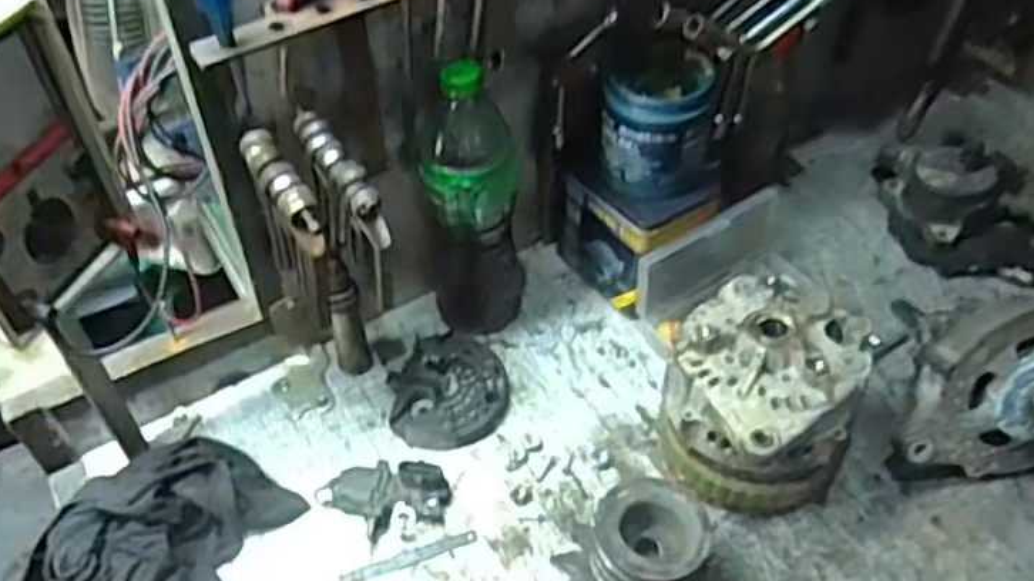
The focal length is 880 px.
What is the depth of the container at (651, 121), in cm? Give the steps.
Edge pixels: (656, 41), (656, 200)
True span ≈ 13.7 cm
Apparent span = 200 - 41 = 159 px
Depth = focal length * true span / apparent span = 880 * 13.7 / 159 = 75.8 cm
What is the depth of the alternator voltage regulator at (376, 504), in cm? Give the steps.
Edge pixels: (325, 506), (440, 467)
True span ≈ 10.0 cm
Apparent span = sqrt((440 - 325)^2 + (506 - 467)^2) = 121 px
Depth = focal length * true span / apparent span = 880 * 10.0 / 121 = 72.7 cm
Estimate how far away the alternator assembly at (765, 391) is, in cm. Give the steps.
Edge pixels: (765, 270), (765, 514)
True span ≈ 19.1 cm
Apparent span = 514 - 270 = 244 px
Depth = focal length * true span / apparent span = 880 * 19.1 / 244 = 68.9 cm
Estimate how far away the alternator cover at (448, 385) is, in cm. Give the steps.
Edge pixels: (387, 384), (510, 384)
True span ≈ 11.0 cm
Apparent span = 510 - 387 = 123 px
Depth = focal length * true span / apparent span = 880 * 11.0 / 123 = 78.7 cm
